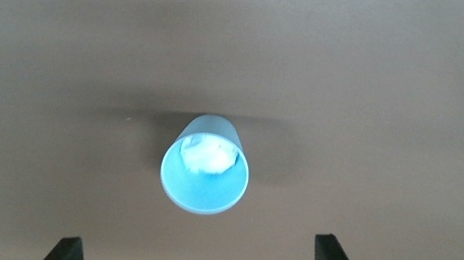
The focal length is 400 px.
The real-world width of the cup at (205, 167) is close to 85 millimeters.
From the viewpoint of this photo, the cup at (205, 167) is 407 millimeters away.
